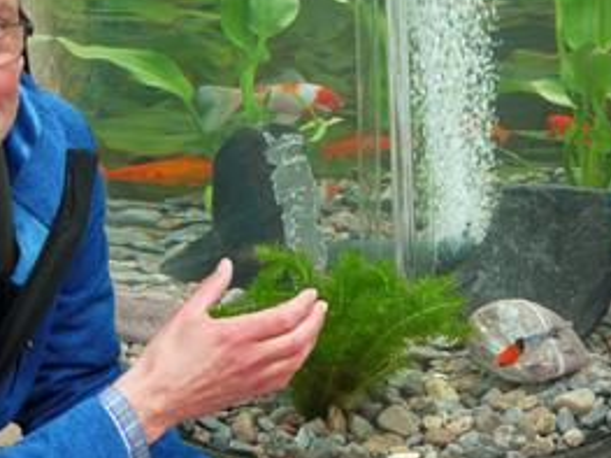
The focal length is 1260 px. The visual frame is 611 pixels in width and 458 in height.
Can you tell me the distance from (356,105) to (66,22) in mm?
541

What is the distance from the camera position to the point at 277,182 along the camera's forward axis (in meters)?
2.21

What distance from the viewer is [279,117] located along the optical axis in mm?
2181

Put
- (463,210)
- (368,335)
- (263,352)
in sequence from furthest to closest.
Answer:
1. (463,210)
2. (368,335)
3. (263,352)

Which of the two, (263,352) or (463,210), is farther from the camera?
(463,210)

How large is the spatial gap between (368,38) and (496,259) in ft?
1.42

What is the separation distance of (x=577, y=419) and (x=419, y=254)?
48cm

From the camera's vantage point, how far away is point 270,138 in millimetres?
2189

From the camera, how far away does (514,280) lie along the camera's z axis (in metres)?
2.13

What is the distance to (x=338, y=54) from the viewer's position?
2119mm

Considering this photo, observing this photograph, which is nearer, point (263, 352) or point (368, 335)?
point (263, 352)

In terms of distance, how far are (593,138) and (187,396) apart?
1.03 metres

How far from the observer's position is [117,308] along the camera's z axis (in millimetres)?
2294

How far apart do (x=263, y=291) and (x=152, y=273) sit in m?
0.50

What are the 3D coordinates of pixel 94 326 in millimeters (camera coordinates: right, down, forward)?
(-291, 134, 1782)

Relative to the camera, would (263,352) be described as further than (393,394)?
No

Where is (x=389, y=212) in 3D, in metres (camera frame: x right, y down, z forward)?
(0.15, -0.03, 2.26)

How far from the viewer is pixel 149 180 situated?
2.33m

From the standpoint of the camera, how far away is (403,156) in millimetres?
2208

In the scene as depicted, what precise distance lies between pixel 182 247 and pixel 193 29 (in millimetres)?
405

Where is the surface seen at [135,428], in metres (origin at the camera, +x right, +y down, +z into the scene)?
(-0.19, 0.22, 1.44)

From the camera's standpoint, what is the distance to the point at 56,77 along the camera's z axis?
2.37m

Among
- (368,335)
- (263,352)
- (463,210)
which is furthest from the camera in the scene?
(463,210)
